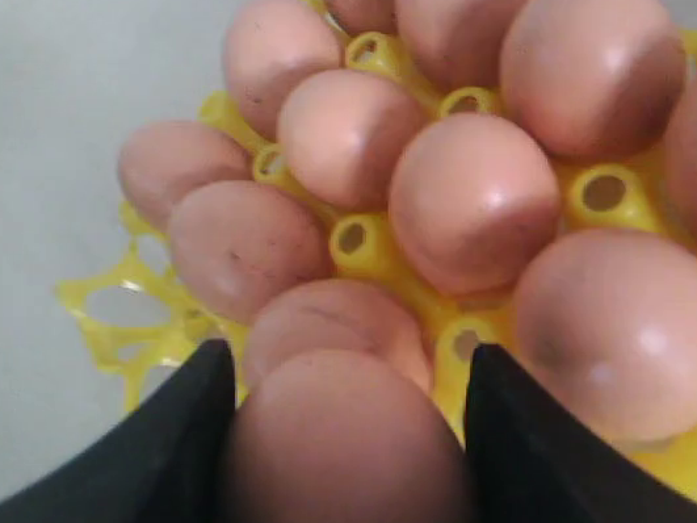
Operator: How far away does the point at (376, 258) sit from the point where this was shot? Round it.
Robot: 0.18 m
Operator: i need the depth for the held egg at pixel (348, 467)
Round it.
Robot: 0.09 m
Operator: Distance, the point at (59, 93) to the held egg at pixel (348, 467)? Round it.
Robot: 0.39 m
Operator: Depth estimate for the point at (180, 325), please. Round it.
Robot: 0.23 m
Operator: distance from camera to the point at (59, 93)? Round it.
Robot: 0.40 m
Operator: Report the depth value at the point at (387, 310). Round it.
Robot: 0.16 m
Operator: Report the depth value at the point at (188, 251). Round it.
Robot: 0.19 m
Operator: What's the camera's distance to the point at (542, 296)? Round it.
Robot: 0.14 m
